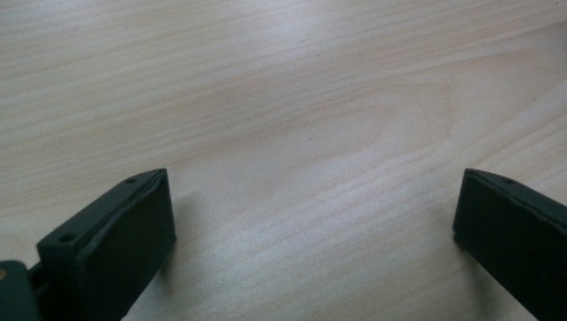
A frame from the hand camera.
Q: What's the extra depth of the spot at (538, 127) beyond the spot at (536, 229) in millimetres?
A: 55
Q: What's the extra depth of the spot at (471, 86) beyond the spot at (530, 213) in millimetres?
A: 64
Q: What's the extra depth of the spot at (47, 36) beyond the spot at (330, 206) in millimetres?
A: 39
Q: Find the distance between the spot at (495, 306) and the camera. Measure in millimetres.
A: 77
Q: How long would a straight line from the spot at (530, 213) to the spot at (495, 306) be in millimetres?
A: 33
